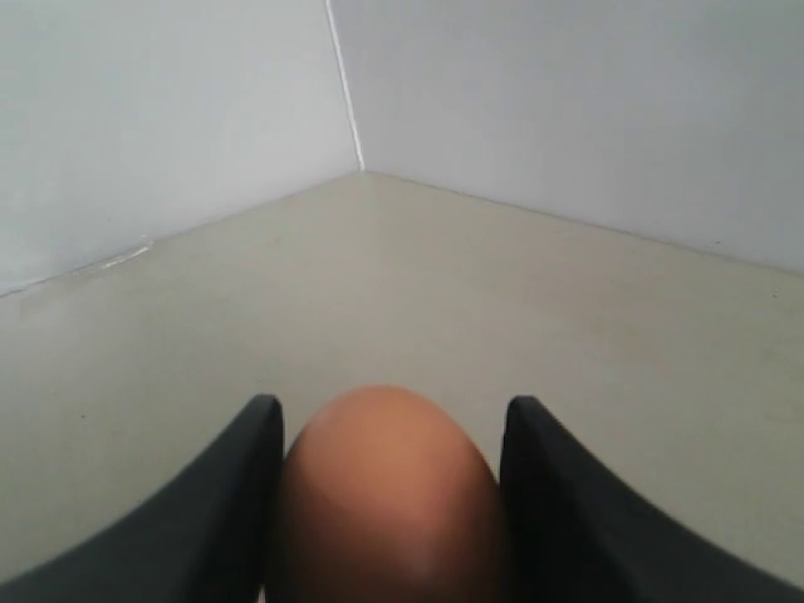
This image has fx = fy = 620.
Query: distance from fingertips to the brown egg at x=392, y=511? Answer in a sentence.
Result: The Euclidean distance from the gripper fingertips to the brown egg at x=392, y=511 is 1.2 in.
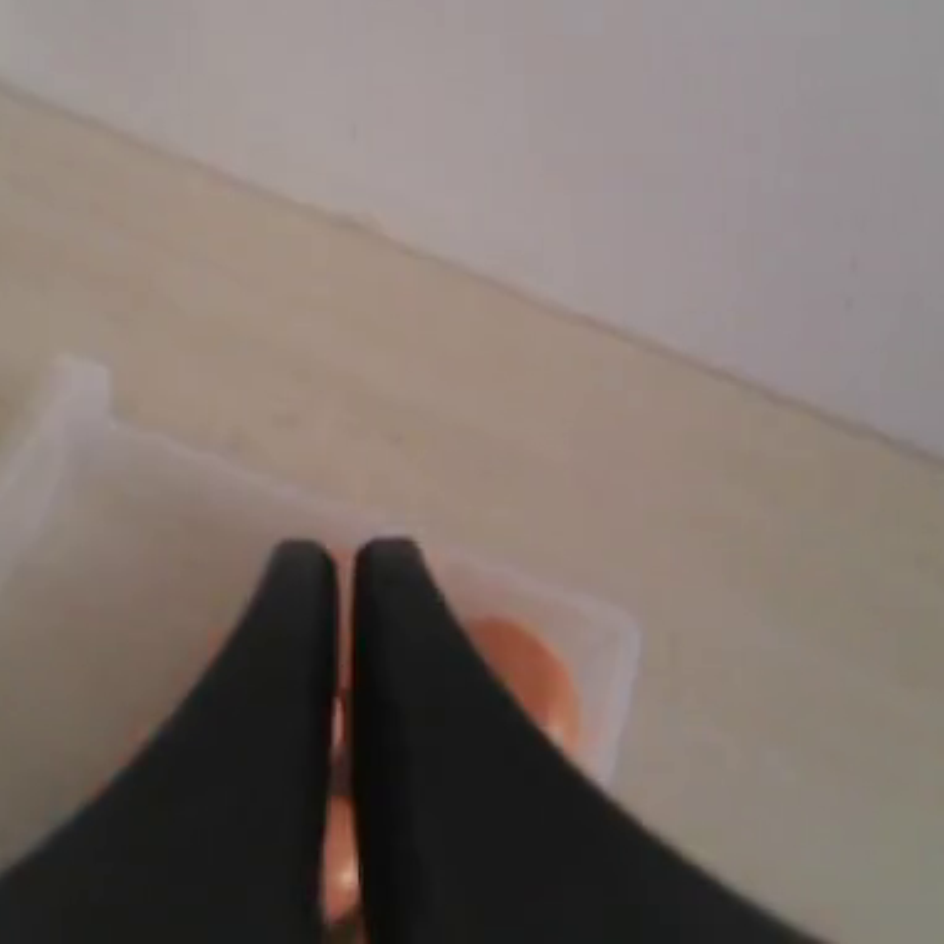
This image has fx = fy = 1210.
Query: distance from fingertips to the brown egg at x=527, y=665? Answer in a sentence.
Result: The Euclidean distance from the gripper fingertips to the brown egg at x=527, y=665 is 13.5 in.
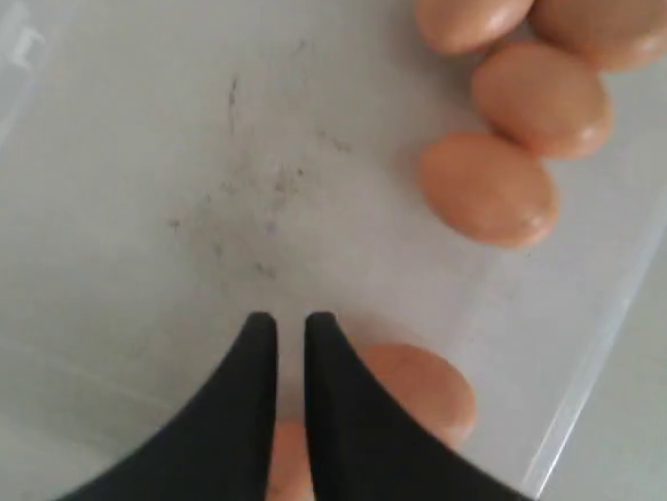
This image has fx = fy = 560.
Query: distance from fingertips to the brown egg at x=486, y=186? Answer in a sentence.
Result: The Euclidean distance from the gripper fingertips to the brown egg at x=486, y=186 is 4.8 in.
